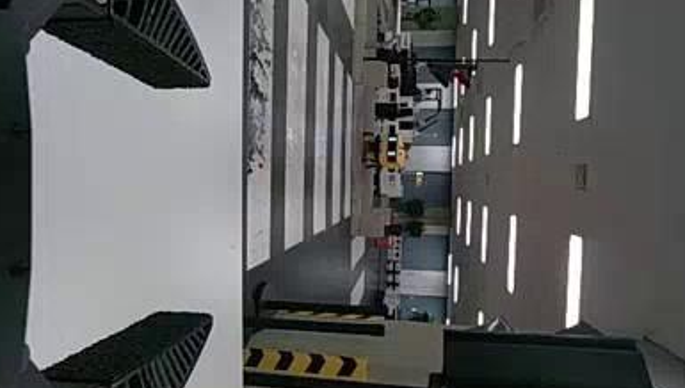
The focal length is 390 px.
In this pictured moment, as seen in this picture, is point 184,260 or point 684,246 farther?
point 684,246

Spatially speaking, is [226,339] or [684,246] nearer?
[226,339]

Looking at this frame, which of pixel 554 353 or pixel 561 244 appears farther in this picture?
pixel 561 244

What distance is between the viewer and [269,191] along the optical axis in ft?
9.320

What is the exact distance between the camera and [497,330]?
1.648m

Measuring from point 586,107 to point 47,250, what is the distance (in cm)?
436.9

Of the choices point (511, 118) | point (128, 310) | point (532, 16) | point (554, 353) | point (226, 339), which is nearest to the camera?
point (128, 310)

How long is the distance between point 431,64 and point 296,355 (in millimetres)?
5381

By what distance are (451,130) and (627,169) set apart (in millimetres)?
9350

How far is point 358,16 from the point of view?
6357 millimetres

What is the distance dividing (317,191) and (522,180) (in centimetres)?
334.3

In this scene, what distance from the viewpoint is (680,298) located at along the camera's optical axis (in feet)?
7.552

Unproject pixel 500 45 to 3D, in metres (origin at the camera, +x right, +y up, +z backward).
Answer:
(3.045, 2.861, -7.328)

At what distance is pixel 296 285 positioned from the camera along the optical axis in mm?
3553

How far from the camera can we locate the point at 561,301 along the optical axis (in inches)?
161.02

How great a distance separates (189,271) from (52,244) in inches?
7.84

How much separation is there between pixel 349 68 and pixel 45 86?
6.007 metres

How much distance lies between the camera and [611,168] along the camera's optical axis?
3.178 meters

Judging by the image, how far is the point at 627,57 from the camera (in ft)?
9.861

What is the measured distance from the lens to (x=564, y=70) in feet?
13.970

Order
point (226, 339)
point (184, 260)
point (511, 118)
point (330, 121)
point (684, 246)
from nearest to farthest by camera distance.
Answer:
point (184, 260)
point (226, 339)
point (684, 246)
point (330, 121)
point (511, 118)

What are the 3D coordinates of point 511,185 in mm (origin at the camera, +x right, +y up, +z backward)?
(2821, 134, -6350)

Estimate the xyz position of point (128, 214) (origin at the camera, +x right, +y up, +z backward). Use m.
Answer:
(-0.212, -0.020, -0.388)
